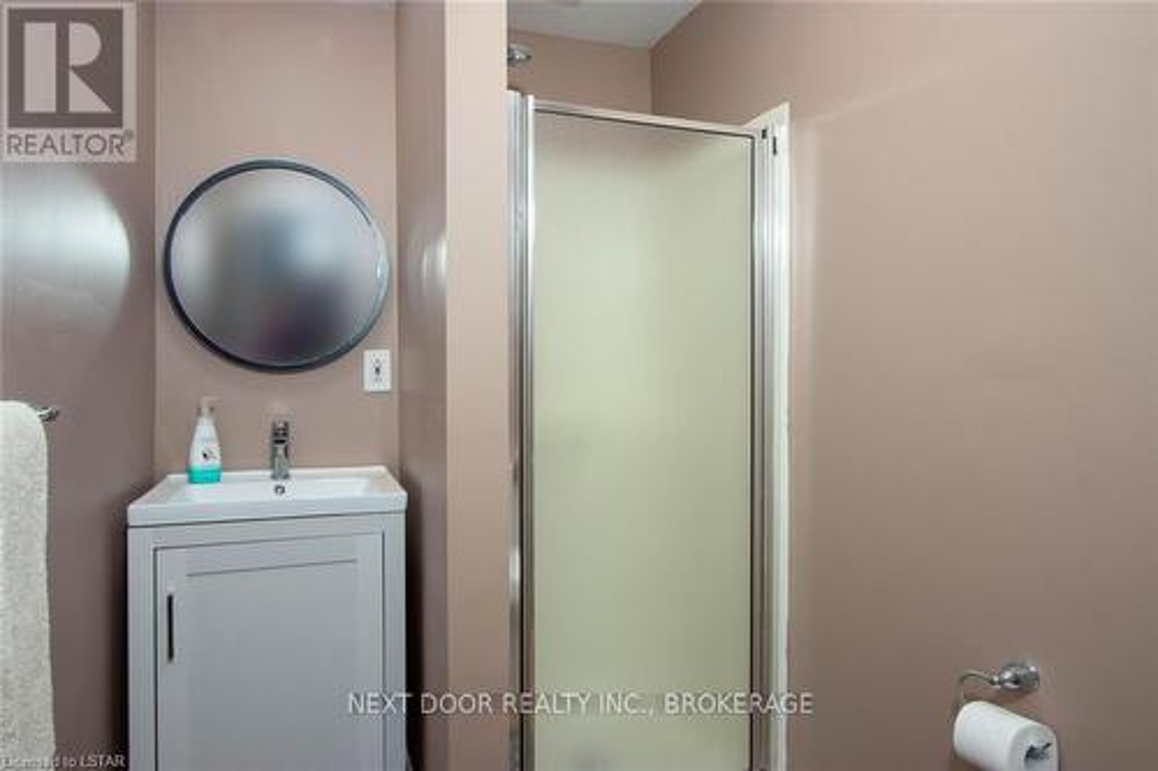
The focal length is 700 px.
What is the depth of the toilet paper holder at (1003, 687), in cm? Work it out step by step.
Endpoints: (956, 689), (1041, 676)
Actual span ≈ 14.8 cm
Span in the image = sqrt((1041 - 956)^2 + (689 - 676)^2) = 86 px
Depth = focal length * actual span / span in the image = 700 * 14.8 / 86 = 120.5 cm
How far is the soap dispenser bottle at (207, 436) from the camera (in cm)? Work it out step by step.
Endpoints: (204, 398), (204, 484)
Actual span ≈ 24.7 cm
Span in the image = 484 - 398 = 86 px
Depth = focal length * actual span / span in the image = 700 * 24.7 / 86 = 201.0 cm
